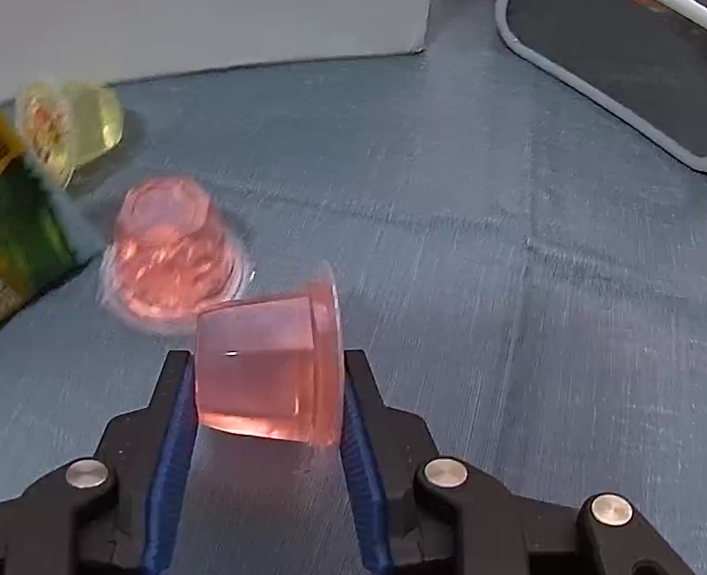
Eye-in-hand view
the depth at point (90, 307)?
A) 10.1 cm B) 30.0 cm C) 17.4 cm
C) 17.4 cm
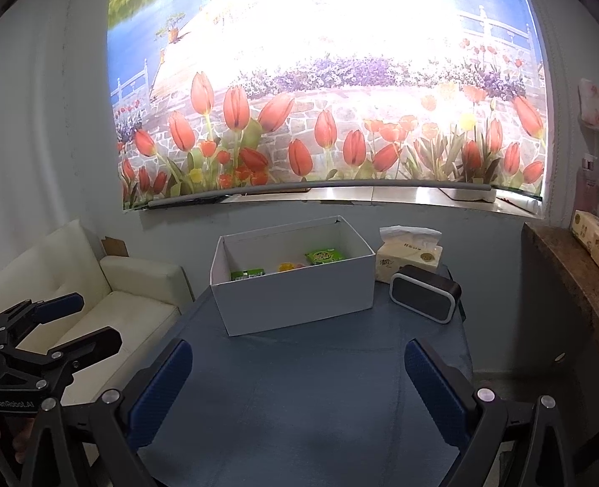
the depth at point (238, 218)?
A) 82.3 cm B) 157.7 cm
A) 82.3 cm
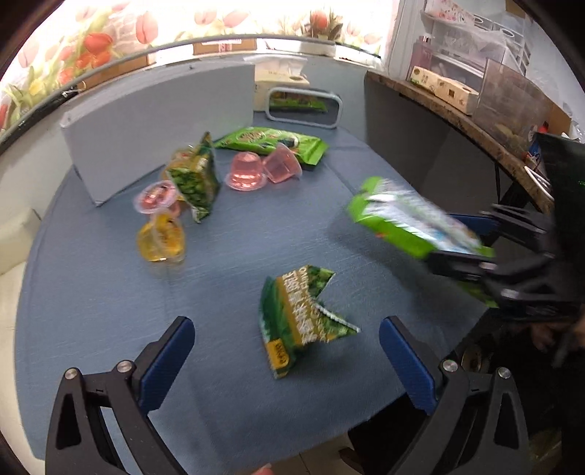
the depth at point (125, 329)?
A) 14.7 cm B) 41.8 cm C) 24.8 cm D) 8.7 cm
A) 14.7 cm
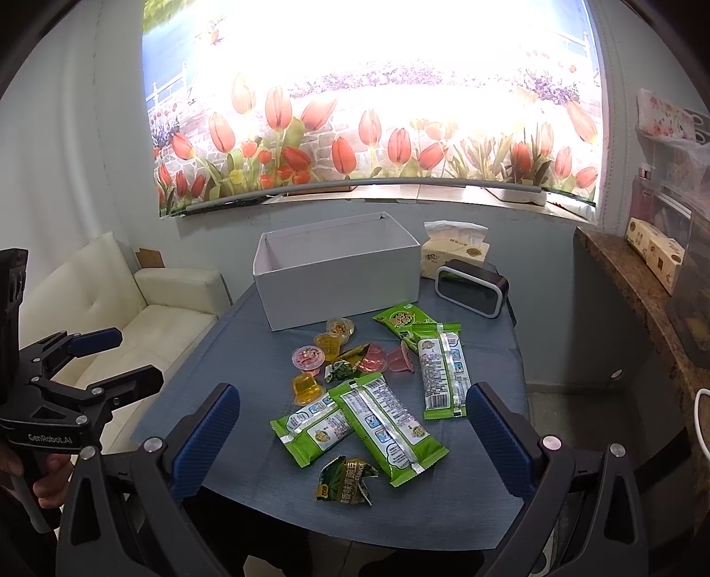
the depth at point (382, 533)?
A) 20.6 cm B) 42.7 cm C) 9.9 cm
A) 20.6 cm
